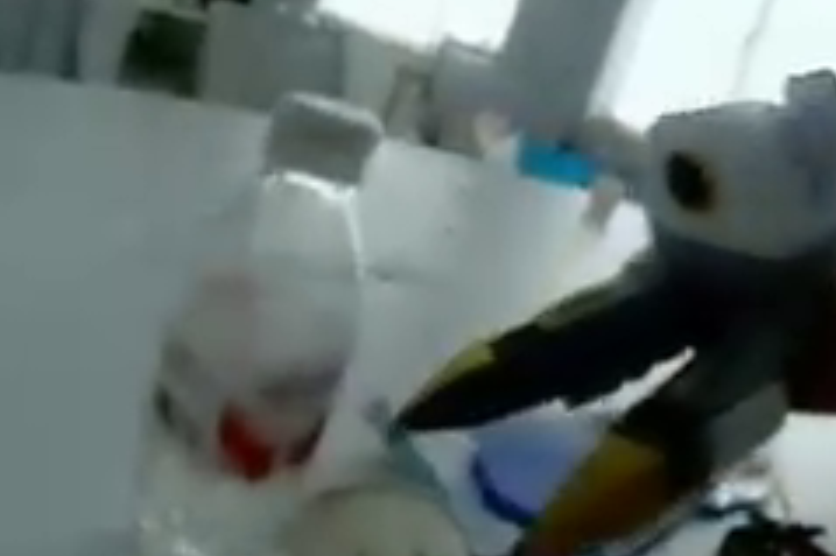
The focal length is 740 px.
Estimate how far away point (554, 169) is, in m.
2.020
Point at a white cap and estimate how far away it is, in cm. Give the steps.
Position in the image: (320, 138)
Edge pixels: (272, 126), (371, 148)
Size in the image = sqrt((371 - 272)**2 + (148 - 126)**2) = 101 px
True size ~ 2.9 cm
Distance from the camera = focal length * true size / size in the image = 740 * 2.9 / 101 = 21.2 cm
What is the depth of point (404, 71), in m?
3.450
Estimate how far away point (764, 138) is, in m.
0.227
